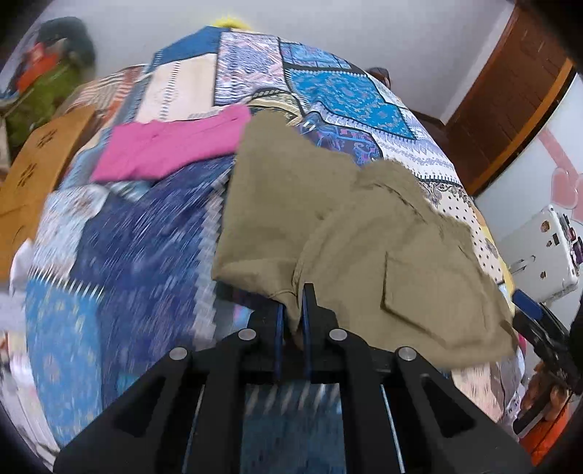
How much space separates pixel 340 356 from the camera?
68 mm

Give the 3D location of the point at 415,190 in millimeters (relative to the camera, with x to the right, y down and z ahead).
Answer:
(135, -49, 216)

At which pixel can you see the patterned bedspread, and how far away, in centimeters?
[146,237], 16.4 centimeters

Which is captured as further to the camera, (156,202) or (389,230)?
(156,202)

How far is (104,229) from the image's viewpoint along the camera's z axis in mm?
188

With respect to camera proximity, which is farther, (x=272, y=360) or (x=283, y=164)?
(x=283, y=164)

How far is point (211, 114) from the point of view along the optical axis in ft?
1.232

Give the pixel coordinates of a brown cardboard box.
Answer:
[33, 182]

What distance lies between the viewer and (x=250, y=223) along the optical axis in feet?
0.458

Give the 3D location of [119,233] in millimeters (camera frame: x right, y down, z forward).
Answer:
(-186, -3, 189)

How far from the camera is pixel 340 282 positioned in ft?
0.445

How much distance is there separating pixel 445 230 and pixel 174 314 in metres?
0.261

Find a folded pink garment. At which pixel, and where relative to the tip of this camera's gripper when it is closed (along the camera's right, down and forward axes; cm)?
(164,146), offset (-19.9, -17.4, 15.8)

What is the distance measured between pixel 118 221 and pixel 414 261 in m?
0.302

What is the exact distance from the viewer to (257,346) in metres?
0.072

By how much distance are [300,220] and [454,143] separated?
243.0cm

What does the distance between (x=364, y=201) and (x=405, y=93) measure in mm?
2025

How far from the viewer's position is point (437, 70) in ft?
4.022

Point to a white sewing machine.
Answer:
(543, 252)

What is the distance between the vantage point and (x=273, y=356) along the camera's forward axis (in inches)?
2.71

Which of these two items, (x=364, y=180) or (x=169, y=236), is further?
(x=364, y=180)
